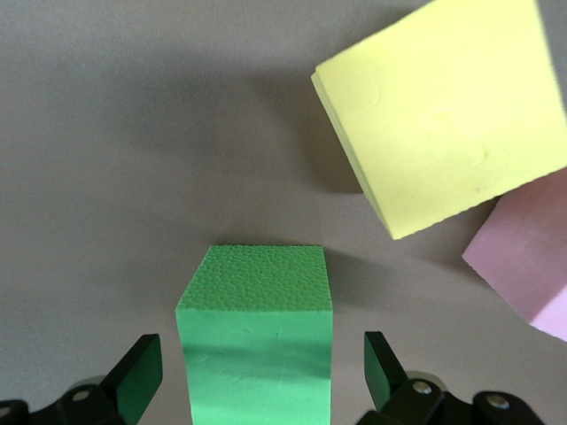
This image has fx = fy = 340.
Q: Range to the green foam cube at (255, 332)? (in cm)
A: about 13.0 cm
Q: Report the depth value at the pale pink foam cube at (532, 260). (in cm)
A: about 13.4 cm
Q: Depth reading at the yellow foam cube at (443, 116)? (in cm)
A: about 10.1 cm
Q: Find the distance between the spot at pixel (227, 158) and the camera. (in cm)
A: about 16.9 cm
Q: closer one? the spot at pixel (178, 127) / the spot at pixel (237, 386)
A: the spot at pixel (237, 386)
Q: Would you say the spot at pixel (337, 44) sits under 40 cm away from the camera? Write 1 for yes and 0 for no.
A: 1
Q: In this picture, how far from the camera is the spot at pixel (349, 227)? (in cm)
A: about 17.7 cm
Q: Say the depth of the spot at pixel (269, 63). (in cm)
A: about 15.4 cm
